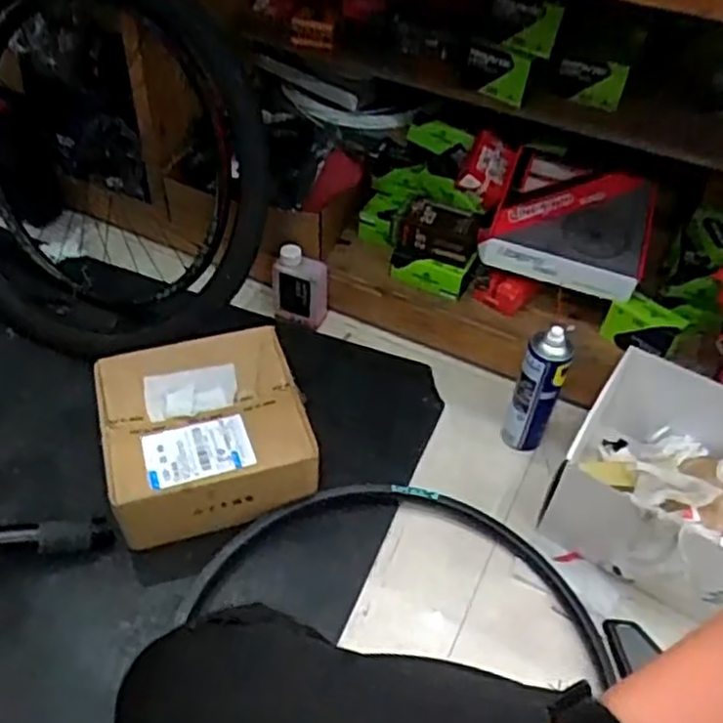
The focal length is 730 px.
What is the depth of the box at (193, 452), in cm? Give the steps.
Edge pixels: (102, 459), (305, 408)
Physical size ~ 30.3 cm
Apparent size = sqrt((305 - 102)**2 + (459 - 408)**2) = 209 px
Depth = focal length * physical size / apparent size = 730 * 30.3 / 209 = 105.8 cm
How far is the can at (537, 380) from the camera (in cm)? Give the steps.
Edge pixels: (558, 324), (519, 450)
Physical size ~ 19.9 cm
Apparent size = sqrt((558 - 519)**2 + (450 - 324)**2) = 132 px
Depth = focal length * physical size / apparent size = 730 * 19.9 / 132 = 110.1 cm
